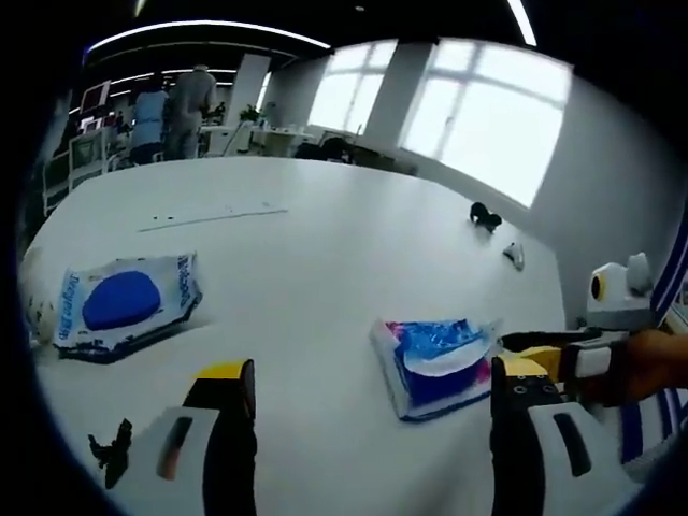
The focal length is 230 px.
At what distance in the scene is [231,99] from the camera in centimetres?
334.9

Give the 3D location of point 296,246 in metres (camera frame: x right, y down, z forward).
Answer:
(-0.103, -0.028, 0.328)

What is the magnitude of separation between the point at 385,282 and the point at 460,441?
226 millimetres

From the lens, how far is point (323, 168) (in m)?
0.878

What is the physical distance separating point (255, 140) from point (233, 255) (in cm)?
407.5

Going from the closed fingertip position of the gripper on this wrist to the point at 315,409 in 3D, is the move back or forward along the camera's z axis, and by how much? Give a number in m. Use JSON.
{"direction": "forward", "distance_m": 0.022}

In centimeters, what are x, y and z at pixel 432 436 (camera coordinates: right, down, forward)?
(5.6, 14.3, 14.5)

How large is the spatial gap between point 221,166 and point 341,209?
472 millimetres

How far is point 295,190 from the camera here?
53.7 cm

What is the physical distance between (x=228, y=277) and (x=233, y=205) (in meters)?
0.222

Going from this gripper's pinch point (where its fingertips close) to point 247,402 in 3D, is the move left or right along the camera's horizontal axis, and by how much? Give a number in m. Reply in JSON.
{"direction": "left", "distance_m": 0.046}

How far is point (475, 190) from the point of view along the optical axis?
204.9 cm

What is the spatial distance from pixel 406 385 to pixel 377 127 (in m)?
3.228

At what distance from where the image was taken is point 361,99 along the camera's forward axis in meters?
2.819

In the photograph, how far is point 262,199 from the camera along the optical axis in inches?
17.35

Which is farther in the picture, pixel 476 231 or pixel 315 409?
pixel 476 231

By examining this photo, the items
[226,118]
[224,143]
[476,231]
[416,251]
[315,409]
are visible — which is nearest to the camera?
[315,409]

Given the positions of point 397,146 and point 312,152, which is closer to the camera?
point 312,152

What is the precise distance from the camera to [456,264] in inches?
17.55

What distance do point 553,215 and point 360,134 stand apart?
2694 mm

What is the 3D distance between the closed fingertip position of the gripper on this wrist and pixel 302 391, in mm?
75

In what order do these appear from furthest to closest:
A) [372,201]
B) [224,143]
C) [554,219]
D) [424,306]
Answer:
[224,143] > [554,219] > [372,201] > [424,306]

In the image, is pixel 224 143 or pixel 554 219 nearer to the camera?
pixel 554 219

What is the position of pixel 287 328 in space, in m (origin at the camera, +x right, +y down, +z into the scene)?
(-0.075, 0.060, 0.203)

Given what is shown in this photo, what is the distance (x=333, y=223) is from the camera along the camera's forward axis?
436mm

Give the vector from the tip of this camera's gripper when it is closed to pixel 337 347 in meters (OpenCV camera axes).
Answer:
(-0.024, 0.026, 0.079)

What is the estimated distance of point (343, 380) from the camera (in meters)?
0.176
